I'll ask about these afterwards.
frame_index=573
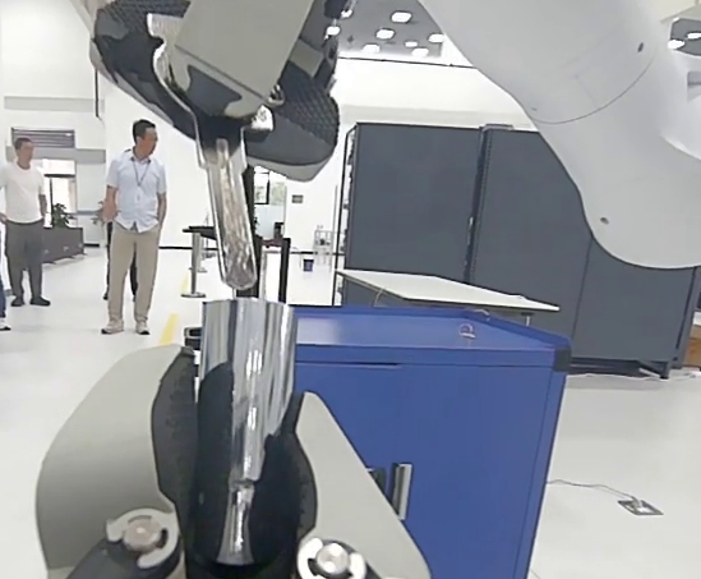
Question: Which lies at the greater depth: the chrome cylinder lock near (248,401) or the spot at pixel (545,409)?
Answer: spot at pixel (545,409)

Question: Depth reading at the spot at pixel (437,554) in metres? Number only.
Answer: 1.11

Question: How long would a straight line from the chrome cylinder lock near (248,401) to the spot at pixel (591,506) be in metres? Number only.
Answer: 2.64

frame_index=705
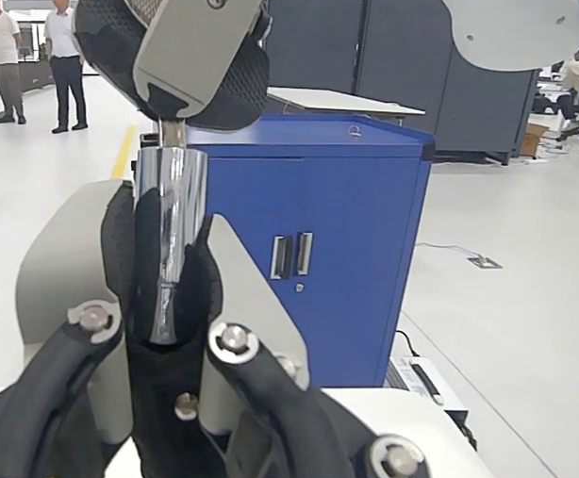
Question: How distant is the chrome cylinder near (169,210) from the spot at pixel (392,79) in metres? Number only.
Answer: 4.34

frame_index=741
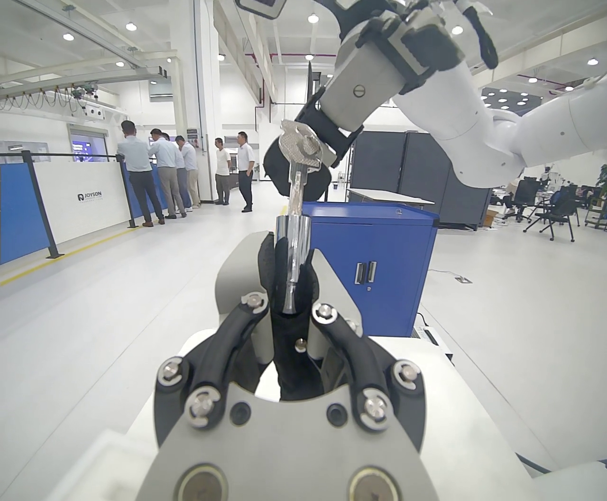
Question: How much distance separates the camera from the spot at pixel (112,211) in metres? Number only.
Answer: 3.36

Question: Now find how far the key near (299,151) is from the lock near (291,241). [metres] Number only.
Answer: 0.05

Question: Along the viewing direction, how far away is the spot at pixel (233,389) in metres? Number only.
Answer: 0.06

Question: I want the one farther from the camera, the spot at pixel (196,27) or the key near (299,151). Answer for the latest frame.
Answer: spot at pixel (196,27)

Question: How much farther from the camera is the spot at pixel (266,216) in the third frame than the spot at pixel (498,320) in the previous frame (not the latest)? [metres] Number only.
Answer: 2.60

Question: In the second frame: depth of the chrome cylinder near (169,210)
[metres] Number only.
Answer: 0.11

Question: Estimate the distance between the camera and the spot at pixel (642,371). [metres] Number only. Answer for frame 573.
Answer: 4.93

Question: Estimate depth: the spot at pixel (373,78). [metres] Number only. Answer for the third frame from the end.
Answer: 6.76

